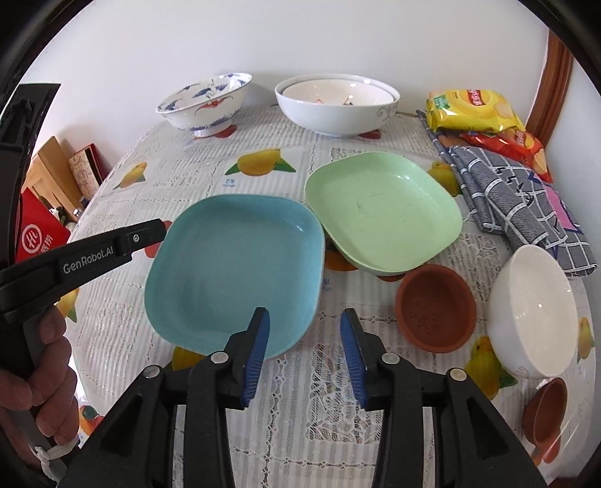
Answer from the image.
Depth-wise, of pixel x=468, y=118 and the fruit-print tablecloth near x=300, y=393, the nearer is the fruit-print tablecloth near x=300, y=393.
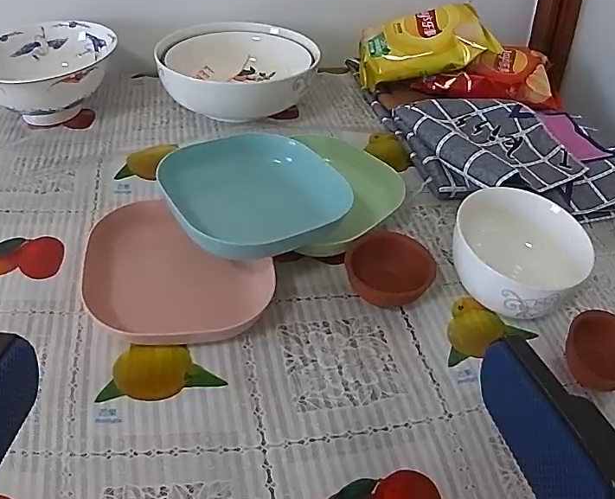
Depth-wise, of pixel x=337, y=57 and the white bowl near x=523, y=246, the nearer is the white bowl near x=523, y=246.
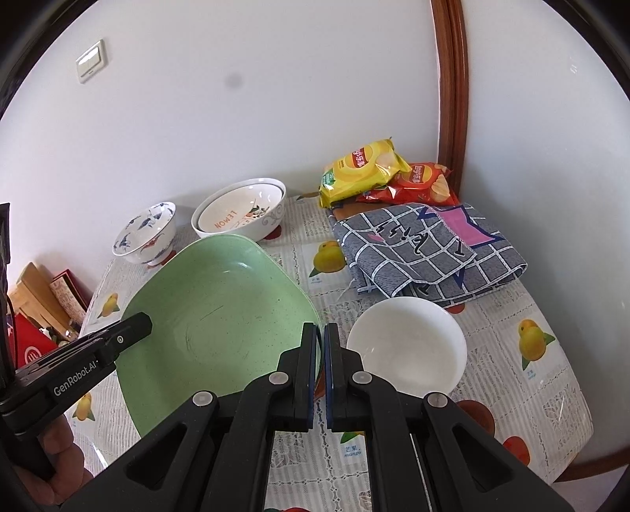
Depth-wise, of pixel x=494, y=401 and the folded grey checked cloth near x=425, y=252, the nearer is pixel x=494, y=401.
